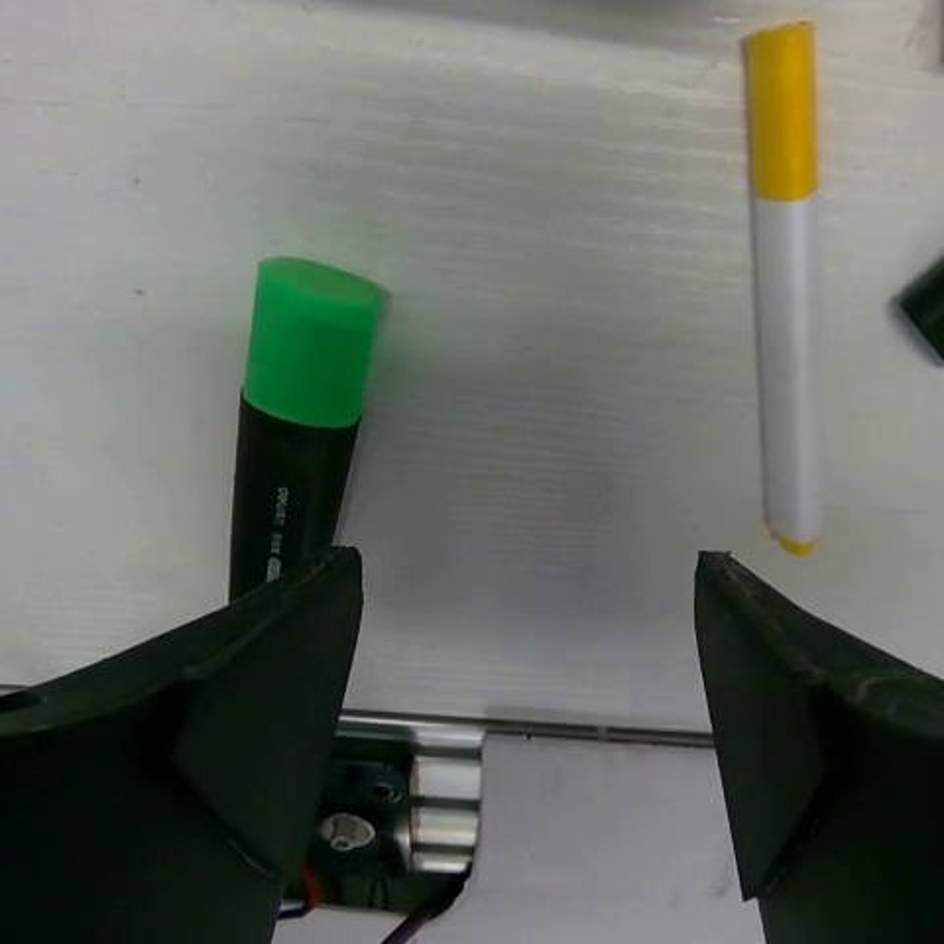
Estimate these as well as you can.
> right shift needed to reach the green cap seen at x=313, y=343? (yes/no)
no
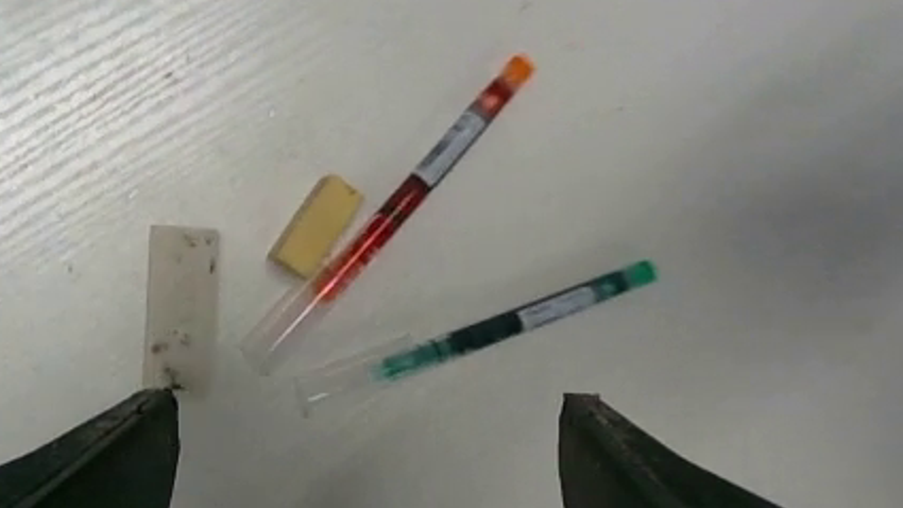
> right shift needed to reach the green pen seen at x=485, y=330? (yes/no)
yes
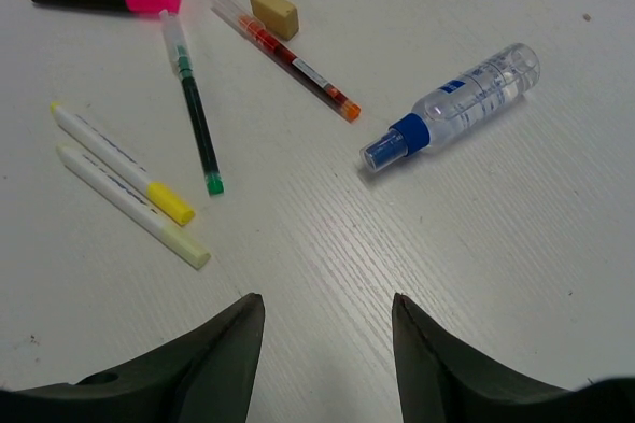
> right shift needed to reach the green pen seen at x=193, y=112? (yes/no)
no
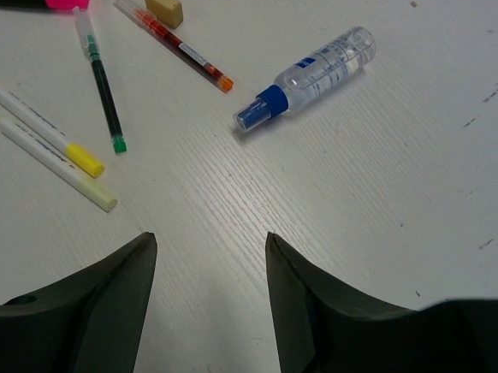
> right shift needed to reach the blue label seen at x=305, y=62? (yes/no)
yes
